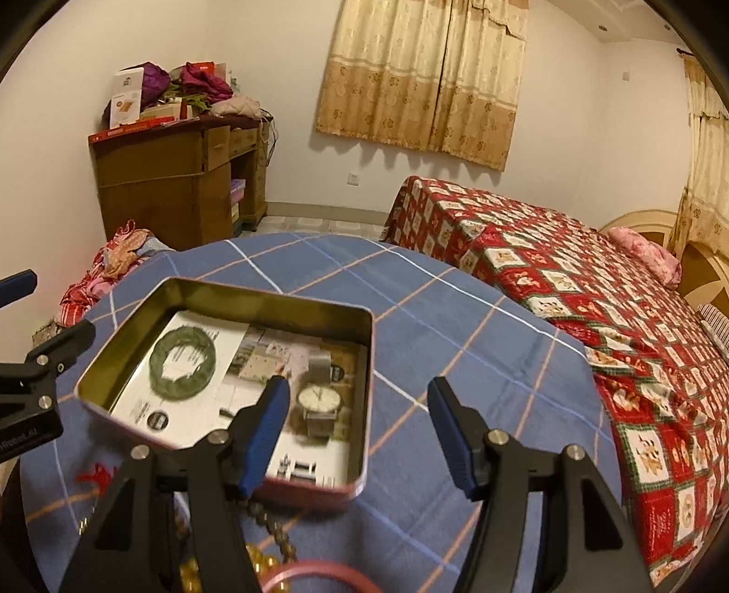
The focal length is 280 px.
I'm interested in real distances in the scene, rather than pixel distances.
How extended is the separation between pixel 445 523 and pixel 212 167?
1.21 metres

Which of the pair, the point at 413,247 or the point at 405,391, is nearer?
the point at 405,391

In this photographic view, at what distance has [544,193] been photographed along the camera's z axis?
2.12 m

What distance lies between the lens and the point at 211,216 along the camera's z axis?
104.3 cm

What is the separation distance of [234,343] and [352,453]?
0.14m

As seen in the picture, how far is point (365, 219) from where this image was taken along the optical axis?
223.6cm

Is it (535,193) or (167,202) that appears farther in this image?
(535,193)

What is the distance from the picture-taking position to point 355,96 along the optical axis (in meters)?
1.63

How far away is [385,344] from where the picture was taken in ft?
0.88

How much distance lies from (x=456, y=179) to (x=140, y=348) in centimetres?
234.5

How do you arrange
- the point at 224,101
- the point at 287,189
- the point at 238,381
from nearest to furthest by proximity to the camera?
1. the point at 238,381
2. the point at 224,101
3. the point at 287,189

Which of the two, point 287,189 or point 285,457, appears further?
point 287,189

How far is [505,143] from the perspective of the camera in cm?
183.2

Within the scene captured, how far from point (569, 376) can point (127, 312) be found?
48.0 centimetres

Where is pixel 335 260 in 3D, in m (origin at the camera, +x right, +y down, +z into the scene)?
(-0.038, -0.048, 0.374)

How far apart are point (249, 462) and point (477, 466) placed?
63mm

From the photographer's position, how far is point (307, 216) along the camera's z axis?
7.152 ft

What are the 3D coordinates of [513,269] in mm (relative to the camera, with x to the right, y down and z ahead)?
(295, -56, 504)

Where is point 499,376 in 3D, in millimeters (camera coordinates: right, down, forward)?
(133, 77, 247)

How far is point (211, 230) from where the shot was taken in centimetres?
107.2

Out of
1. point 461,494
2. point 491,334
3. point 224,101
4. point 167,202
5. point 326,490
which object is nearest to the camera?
point 326,490

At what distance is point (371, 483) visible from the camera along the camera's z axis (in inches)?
6.06

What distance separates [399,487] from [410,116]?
2.13m
